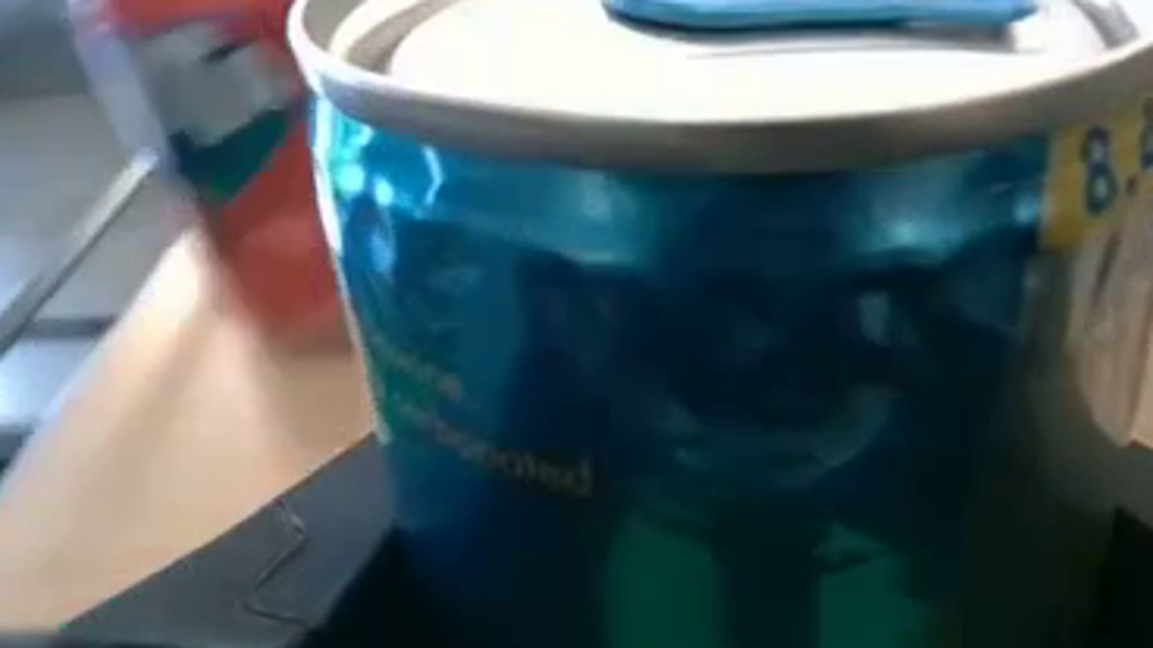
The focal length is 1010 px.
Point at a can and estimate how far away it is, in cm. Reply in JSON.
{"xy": [728, 536], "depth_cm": 6.1}
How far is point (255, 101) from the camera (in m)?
0.25
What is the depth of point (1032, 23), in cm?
7.1
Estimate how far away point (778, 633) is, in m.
0.06
